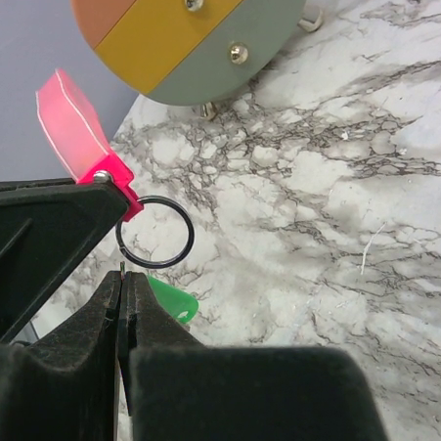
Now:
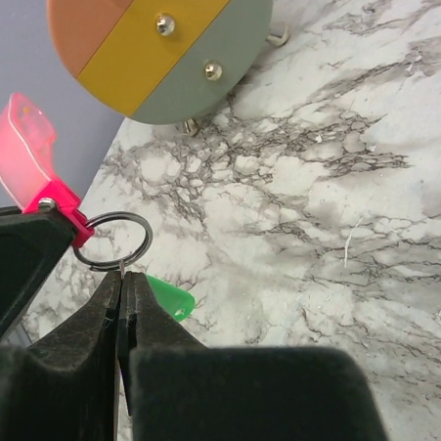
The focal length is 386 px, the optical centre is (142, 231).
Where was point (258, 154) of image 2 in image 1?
[278, 146]
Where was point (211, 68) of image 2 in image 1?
[237, 51]
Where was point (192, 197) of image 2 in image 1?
[204, 184]
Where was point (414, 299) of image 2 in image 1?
[433, 316]
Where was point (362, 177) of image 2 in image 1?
[388, 181]
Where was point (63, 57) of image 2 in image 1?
[82, 25]
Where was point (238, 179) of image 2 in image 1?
[254, 170]
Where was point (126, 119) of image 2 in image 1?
[140, 97]
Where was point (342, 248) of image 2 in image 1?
[360, 254]
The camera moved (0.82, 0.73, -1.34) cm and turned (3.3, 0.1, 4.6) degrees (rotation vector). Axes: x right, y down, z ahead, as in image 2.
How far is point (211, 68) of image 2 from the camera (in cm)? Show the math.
Same point in image 1: (237, 51)
Lens distortion: small
With the camera's turn undone = (237, 51) rotated by (-3.3, -0.1, -4.6) degrees = (220, 71)
Shift in x = 220 - 211 = 9 px, too small to triangulate
Estimated depth ≈ 44.1 cm
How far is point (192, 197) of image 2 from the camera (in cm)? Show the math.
Same point in image 1: (204, 184)
Lens distortion: small
With the camera's turn undone = (204, 184) rotated by (-3.3, -0.1, -4.6) degrees = (200, 202)
Shift in x = 200 - 192 = 8 px, too small to triangulate
Estimated depth ≈ 47.9 cm
